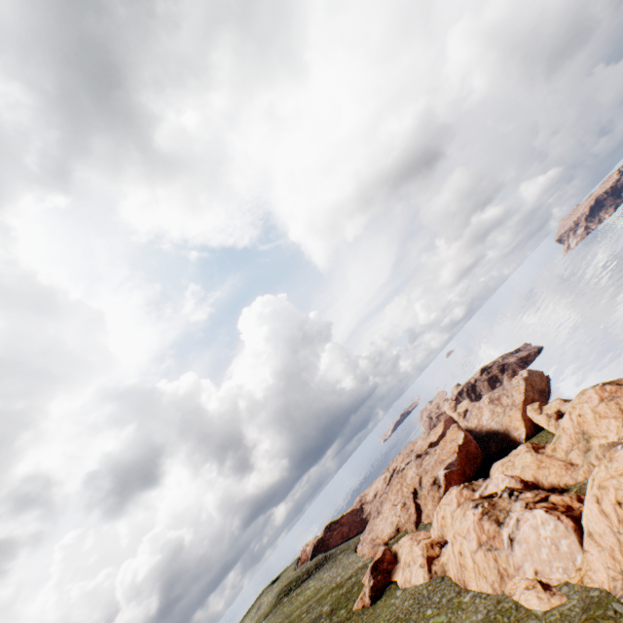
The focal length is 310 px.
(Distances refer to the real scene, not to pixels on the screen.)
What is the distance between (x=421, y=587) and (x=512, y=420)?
1991 inches

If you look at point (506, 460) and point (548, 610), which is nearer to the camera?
point (548, 610)

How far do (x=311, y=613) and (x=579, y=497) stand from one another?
160 ft

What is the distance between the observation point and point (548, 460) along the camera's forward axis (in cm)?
4634

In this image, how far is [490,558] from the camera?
31.2 metres

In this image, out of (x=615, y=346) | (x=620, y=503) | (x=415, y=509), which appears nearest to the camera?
(x=620, y=503)

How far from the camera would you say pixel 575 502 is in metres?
29.4

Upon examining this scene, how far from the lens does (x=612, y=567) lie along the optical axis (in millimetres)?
21875

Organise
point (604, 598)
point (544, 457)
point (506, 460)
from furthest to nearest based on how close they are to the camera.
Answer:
1. point (506, 460)
2. point (544, 457)
3. point (604, 598)

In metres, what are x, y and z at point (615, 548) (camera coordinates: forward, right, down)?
(22.00, 21.48, 16.74)

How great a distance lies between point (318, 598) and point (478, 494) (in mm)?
37817

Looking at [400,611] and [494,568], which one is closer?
[494,568]

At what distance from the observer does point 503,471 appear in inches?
2117

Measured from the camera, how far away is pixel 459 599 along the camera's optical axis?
105ft

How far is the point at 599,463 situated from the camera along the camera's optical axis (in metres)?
26.8

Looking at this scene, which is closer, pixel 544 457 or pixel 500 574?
pixel 500 574

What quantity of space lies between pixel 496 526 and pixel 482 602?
6.59m

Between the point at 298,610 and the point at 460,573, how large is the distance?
41865mm

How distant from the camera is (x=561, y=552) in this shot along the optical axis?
1027 inches

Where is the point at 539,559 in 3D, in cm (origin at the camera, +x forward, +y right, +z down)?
(2730, 2000, 2171)

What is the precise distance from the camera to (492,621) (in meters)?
25.8

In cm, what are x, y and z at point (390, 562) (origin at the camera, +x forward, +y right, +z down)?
(5294, 1348, 4260)

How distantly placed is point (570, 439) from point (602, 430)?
16.9ft
